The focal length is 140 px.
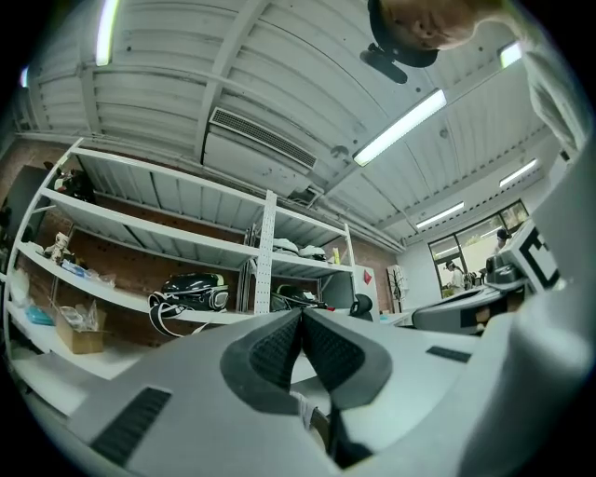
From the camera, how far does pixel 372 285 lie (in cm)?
162.5

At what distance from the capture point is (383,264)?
11.236 ft

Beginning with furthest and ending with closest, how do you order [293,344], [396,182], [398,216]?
[398,216]
[396,182]
[293,344]

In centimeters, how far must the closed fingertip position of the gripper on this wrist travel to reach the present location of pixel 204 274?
89.2

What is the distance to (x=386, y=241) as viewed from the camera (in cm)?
332.9

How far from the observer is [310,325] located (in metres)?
0.097

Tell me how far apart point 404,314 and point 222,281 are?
3.085 metres

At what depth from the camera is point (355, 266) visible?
1425 millimetres

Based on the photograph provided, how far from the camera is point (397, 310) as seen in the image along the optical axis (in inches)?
106.95

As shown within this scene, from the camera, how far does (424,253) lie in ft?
11.536

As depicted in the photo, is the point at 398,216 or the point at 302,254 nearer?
the point at 302,254

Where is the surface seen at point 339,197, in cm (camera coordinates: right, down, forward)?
(74.9, -77.6, 246.4)

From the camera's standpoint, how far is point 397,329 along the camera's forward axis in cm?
6.2

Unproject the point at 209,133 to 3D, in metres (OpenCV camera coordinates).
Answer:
(-0.920, -1.096, 1.091)

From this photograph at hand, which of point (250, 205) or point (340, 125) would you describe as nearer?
point (250, 205)

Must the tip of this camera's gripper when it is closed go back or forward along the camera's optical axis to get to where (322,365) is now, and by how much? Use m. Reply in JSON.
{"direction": "back", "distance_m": 0.033}

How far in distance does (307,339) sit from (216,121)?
172.8 centimetres

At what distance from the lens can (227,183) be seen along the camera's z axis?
1.681 meters

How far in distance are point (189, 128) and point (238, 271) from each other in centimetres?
186.1

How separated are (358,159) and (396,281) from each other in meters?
2.954

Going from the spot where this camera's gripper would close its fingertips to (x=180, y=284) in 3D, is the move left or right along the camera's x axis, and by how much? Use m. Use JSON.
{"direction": "left", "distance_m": 0.642}

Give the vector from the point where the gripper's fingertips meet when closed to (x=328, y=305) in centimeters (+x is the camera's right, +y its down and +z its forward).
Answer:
(36.0, 75.6, 152.6)

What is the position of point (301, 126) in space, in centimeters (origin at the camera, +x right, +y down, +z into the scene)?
(3.0, -131.7, 135.9)

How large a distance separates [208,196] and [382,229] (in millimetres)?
3487

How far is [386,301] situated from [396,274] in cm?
70.0

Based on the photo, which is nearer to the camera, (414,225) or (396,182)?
(396,182)

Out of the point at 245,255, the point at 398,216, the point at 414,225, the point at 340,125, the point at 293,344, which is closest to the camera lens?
the point at 293,344
